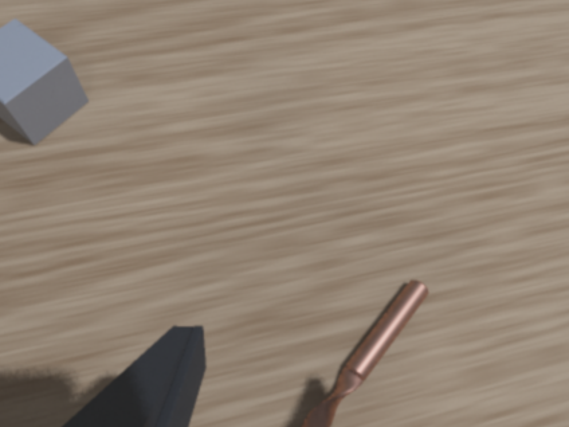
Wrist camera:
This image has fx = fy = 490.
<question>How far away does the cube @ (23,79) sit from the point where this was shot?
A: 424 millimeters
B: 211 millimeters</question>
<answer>B: 211 millimeters</answer>
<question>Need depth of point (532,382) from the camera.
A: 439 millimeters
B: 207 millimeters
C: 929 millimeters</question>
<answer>B: 207 millimeters</answer>
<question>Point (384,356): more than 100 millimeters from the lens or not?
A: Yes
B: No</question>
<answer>A: Yes</answer>
